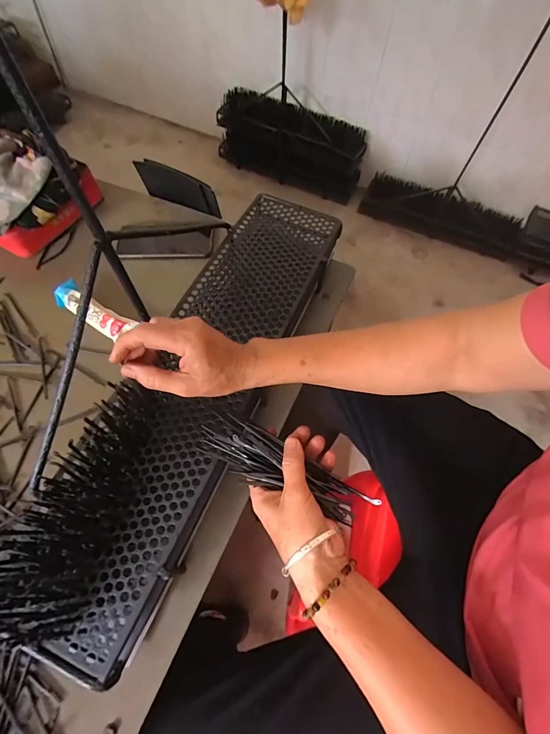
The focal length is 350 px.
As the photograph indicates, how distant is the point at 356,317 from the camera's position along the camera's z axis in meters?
1.328

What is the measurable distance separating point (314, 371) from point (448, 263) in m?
1.333

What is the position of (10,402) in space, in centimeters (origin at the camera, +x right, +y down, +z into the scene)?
(-35.7, 4.7, 47.7)

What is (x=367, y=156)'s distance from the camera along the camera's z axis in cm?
151.0

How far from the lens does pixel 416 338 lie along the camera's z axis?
339 millimetres

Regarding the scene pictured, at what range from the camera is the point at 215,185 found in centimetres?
173.1

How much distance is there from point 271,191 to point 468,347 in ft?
4.958

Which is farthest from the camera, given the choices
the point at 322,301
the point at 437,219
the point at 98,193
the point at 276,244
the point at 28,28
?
the point at 28,28

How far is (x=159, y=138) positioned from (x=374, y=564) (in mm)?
2049

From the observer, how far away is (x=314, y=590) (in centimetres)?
28.2

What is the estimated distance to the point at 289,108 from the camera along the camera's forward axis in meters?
1.344

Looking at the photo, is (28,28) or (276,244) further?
(28,28)

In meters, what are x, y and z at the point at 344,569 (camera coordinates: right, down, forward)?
(0.058, 0.168, 0.294)

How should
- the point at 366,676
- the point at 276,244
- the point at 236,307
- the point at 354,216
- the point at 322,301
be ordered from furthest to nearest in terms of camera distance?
the point at 354,216 > the point at 322,301 > the point at 276,244 > the point at 236,307 > the point at 366,676

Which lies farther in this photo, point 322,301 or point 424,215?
point 424,215

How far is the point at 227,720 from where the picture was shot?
0.353 meters

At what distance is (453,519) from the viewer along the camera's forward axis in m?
0.410

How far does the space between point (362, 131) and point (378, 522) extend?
153.4cm

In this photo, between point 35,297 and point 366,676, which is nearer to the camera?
point 366,676

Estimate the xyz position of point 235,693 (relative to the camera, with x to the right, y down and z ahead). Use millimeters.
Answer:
(-42, 339, 367)

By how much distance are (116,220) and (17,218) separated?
0.164 metres

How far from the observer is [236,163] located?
1.641 metres

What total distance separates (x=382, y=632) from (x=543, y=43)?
1.512 m
